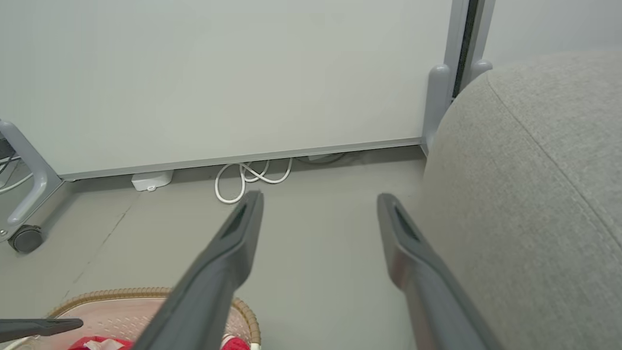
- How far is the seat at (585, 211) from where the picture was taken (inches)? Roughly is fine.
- 6 inches.
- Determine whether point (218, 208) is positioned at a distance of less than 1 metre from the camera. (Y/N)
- Y.
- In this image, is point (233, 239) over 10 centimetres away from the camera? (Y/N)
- N.
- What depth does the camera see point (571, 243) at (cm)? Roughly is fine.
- 15 centimetres.
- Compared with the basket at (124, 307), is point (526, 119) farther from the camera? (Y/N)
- N.
